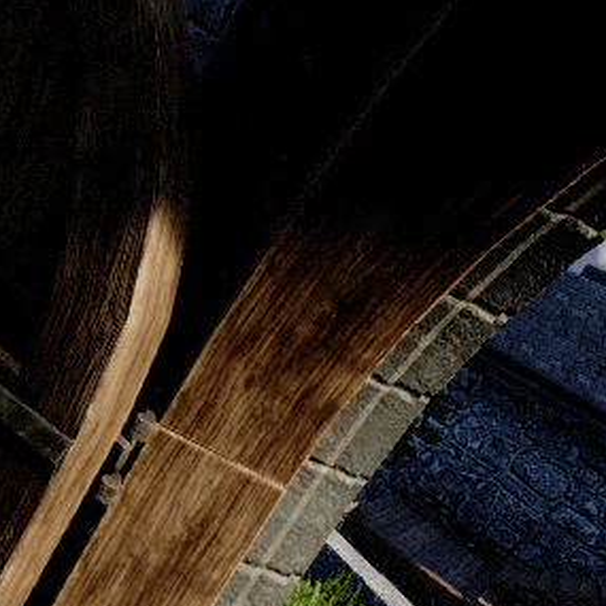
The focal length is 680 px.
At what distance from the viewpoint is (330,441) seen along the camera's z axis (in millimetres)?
2006

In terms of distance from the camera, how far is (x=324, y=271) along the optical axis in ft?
5.26

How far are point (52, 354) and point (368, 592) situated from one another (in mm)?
6943

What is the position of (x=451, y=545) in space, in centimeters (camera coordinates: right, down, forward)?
(343, 588, 1640)

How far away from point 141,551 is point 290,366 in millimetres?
670

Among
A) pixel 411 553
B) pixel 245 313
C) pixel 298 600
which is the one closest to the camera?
pixel 245 313

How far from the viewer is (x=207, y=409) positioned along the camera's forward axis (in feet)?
5.66

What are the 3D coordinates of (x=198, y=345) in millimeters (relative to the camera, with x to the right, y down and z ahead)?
(-274, 118, 1715)

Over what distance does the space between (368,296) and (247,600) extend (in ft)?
3.71

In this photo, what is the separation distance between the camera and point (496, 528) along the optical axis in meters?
18.2

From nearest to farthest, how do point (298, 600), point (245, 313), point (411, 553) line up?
point (245, 313)
point (298, 600)
point (411, 553)

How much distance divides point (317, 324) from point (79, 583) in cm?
98

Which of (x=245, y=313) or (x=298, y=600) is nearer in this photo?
(x=245, y=313)

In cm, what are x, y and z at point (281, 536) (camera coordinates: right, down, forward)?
(-7, 74, 207)

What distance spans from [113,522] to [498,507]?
1810 centimetres

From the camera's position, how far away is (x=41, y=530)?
5.10 feet

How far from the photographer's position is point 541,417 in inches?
721

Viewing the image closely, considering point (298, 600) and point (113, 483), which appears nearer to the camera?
point (113, 483)

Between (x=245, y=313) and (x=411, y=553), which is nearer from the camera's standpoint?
(x=245, y=313)

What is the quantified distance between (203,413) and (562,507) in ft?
59.2

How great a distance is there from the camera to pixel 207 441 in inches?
68.9

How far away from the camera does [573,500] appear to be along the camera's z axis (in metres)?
17.7

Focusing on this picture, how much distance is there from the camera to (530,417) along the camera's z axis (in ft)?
60.4
